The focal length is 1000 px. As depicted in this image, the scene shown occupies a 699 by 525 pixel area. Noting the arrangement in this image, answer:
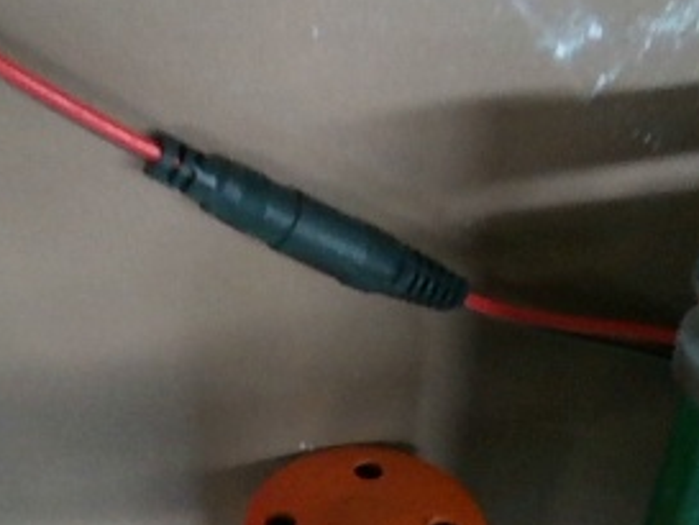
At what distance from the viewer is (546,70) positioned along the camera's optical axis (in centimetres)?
16.5

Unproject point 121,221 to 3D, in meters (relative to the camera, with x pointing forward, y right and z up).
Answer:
(0.158, -0.037, 0.006)

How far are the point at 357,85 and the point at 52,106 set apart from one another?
0.05m

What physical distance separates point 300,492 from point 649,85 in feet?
0.31

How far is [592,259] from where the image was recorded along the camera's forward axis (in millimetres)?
188

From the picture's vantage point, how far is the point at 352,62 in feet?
0.51

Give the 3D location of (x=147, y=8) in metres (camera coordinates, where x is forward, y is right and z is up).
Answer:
(0.142, -0.029, 0.036)

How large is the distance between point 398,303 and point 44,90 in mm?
74

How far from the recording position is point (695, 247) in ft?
0.63

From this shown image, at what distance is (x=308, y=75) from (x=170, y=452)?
7.7 centimetres

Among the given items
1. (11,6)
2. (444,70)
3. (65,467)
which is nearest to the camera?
(11,6)

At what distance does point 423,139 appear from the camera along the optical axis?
0.17 metres

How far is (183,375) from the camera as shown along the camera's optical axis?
177 mm

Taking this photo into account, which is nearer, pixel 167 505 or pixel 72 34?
pixel 72 34

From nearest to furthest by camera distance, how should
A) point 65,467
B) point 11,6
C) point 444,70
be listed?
point 11,6 → point 444,70 → point 65,467

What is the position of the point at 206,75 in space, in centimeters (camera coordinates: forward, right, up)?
(14.9, -2.2, 2.8)

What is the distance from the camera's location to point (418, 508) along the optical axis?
0.601ft

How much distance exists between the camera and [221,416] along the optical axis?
0.606ft

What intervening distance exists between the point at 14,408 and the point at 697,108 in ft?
0.43

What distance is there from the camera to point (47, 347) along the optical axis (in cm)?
16.5

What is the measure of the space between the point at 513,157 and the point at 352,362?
4.8cm

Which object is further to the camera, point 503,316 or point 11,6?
point 503,316

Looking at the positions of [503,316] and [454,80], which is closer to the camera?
[454,80]
